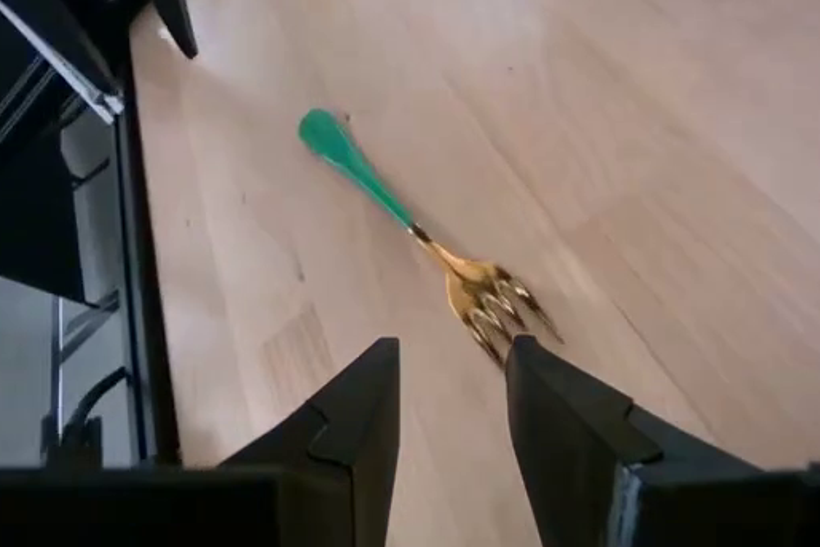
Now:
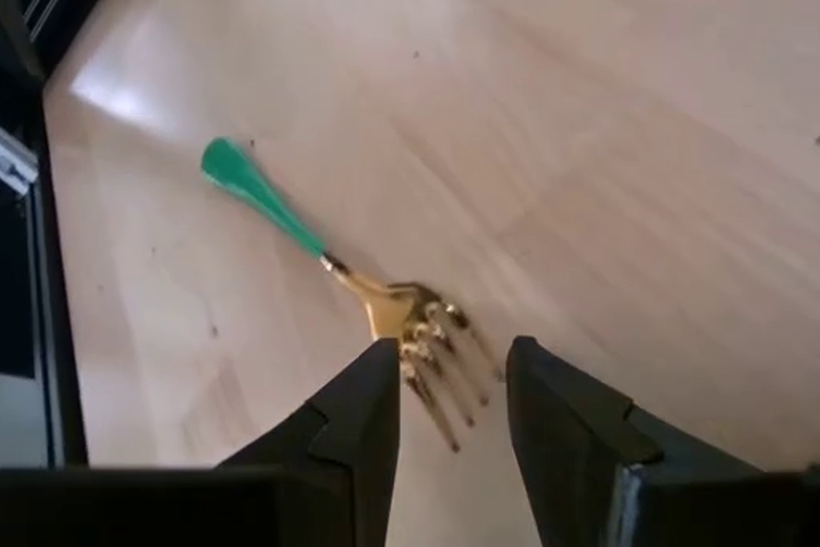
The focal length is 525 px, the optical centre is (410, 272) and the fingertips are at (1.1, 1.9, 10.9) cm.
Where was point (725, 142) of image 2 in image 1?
[757, 191]
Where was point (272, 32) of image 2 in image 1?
[372, 21]
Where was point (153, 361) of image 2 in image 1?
[239, 293]
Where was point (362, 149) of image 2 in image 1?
[451, 141]
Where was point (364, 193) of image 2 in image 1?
[450, 180]
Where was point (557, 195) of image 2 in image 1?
[617, 209]
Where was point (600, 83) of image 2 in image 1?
[665, 122]
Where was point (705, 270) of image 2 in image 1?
[729, 291]
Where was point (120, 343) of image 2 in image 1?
[205, 275]
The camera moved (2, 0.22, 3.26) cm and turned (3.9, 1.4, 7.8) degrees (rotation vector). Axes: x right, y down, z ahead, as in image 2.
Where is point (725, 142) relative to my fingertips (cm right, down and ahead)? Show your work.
In image 1: (757, 191)
Lens distortion: small
Without the rotation = (757, 191) rotated by (-3.9, -1.4, -7.8) degrees = (724, 184)
Parallax in y = 184 - 142 = 42 px
Pixels from centre = 184 - 272 = -88 px
Depth = (focal length * move down - pixels from centre * move ahead) / parallax = (525 * 0.22 - (-88) * 3.26) / 42 = (115.5 - (-286.88)) / 42 = 402.38 / 42 = 9.6 cm
Right of the camera = (x - centre x) * depth / focal length = (725 - 410) * 9.6 / 525 = 5.8 cm
Down from the camera = (y - centre y) * depth / focal length = (142 - 272) * 9.6 / 525 = -2.4 cm
Offset = (right, down, depth) - fingertips = (5.8, -2.4, 9.6) - (1.1, 1.9, 10.9) = (4.7, -4.3, -1.3) cm
Between the fingers? no
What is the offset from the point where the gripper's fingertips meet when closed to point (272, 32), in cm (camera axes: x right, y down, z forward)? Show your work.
In image 1: (372, 21)
Lens distortion: small
Without the rotation = (372, 21) rotated by (-3.9, -1.4, -7.8) degrees = (330, 71)
Parallax in x = 330 - 272 = 58 px
Pixels from centre = 330 - 410 = -80 px
Depth = (focal length * move right - pixels from centre * move ahead) / parallax = (525 * 2 - (-80) * 3.26) / 58 = (1050 - (-260.8)) / 58 = 1310.8 / 58 = 22.6 cm
Right of the camera = (x - centre x) * depth / focal length = (272 - 410) * 22.6 / 525 = -5.9 cm
Down from the camera = (y - centre y) * depth / focal length = (32 - 272) * 22.6 / 525 = -10.3 cm
Offset = (right, down, depth) - fingertips = (-5.9, -10.3, 22.6) - (1.1, 1.9, 10.9) = (-7.0, -12.2, 11.7) cm
Between the fingers? no
